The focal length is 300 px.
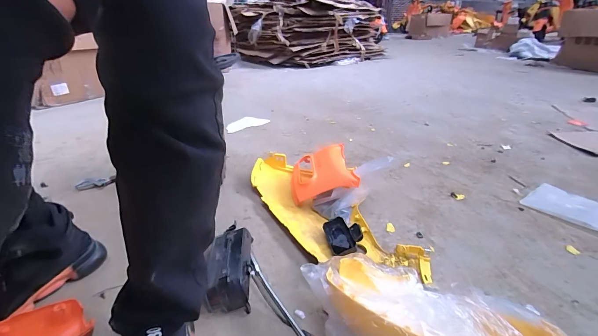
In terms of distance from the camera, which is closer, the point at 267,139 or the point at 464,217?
the point at 464,217

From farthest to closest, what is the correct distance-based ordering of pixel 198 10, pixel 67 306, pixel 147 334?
pixel 67 306
pixel 147 334
pixel 198 10

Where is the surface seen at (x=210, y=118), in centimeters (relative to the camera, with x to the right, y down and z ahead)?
(-8.9, -4.9, 29.7)

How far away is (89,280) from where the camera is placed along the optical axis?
1.978 ft

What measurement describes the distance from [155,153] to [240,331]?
0.359 meters

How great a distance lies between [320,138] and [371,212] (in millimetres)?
550

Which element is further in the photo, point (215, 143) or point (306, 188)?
point (306, 188)

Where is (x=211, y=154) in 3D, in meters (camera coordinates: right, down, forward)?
(-0.088, -0.014, 0.300)

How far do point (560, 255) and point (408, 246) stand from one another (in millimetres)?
351

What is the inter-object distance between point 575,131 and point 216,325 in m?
1.580

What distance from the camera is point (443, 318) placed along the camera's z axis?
397mm

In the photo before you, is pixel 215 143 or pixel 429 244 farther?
pixel 429 244

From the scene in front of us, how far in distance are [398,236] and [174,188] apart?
562mm

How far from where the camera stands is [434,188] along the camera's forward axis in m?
0.908

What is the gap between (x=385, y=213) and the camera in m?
0.787

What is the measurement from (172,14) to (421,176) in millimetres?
893

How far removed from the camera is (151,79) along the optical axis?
253mm

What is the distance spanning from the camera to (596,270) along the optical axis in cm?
60.6

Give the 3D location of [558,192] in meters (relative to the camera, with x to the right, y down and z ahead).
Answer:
(0.745, 0.071, 0.854)

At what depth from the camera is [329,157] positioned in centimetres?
85.4

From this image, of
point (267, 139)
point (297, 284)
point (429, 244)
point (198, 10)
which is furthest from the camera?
point (267, 139)

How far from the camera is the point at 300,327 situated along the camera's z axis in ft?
1.607

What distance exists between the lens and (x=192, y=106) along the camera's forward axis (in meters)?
0.272
